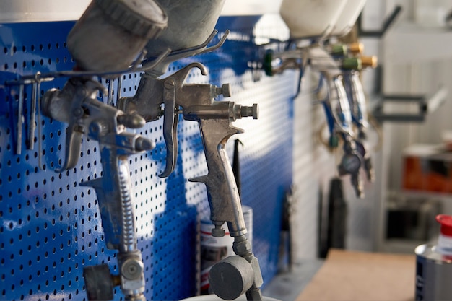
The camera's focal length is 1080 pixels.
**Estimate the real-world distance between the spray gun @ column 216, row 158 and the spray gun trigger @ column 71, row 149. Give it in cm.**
around 17.3 cm

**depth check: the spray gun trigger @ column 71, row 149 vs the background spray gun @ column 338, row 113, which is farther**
the background spray gun

